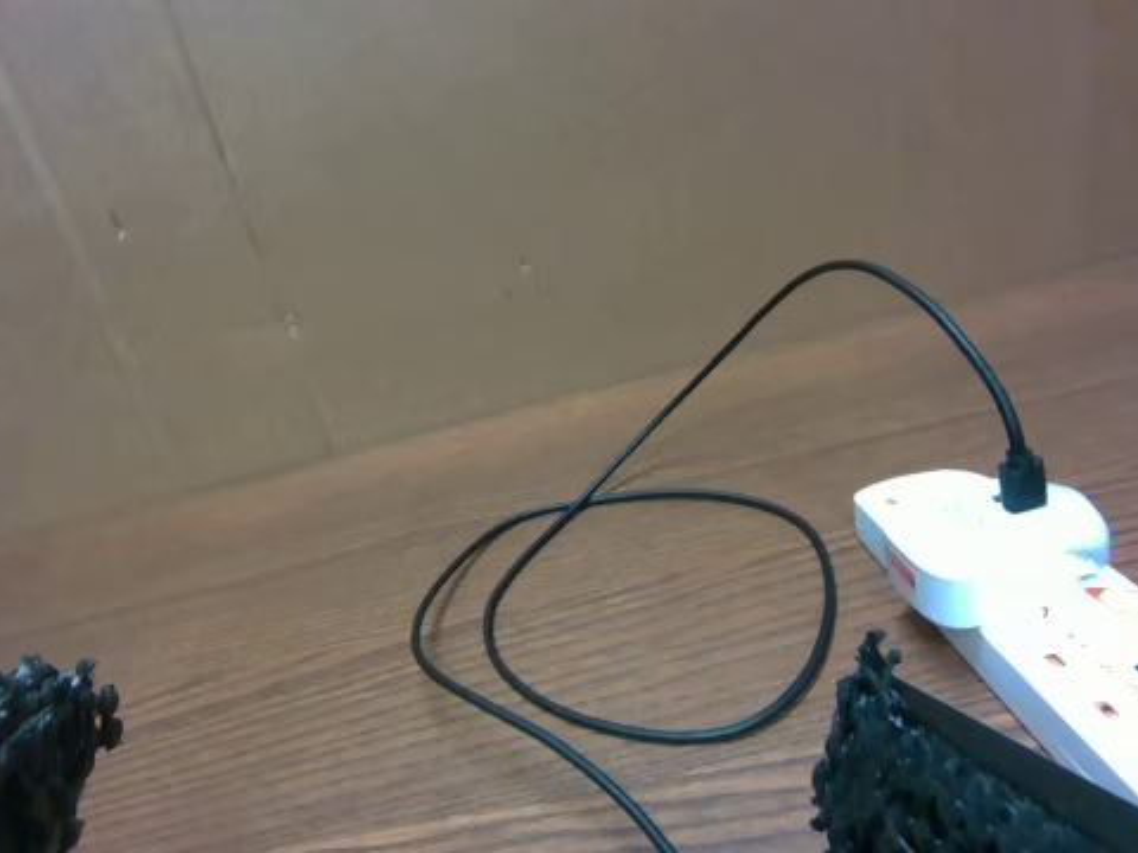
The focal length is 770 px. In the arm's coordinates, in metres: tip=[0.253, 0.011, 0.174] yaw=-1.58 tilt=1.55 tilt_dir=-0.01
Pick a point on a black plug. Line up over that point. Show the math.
Black plug: at (1020, 472)
Spot straight below the gripper: below the picture
Gap right in the picture: about 0.196 m
Gap up in the picture: about 0.205 m
Picture right, in the arm's axes = (cos(yaw), sin(yaw)) = (cos(-1.58), sin(-1.58)) = (-0.009, -1.000)
Picture up, in the arm's axes = (-sin(yaw), cos(yaw)) = (1.000, -0.009)
Move = gap right * picture right + gap up * picture up = 0.196 * (-0.009, -1.000) + 0.205 * (1.000, -0.009) = (0.203, -0.198) m
New position = tip + move = (0.253, 0.011) + (0.203, -0.198) = (0.456, -0.187) m
Length of the move = sqrt(0.203^2 + (-0.198)^2) = 0.284 m
Lined up to begin with (within 0.02 m)? 0.284 >= 0.02, so no
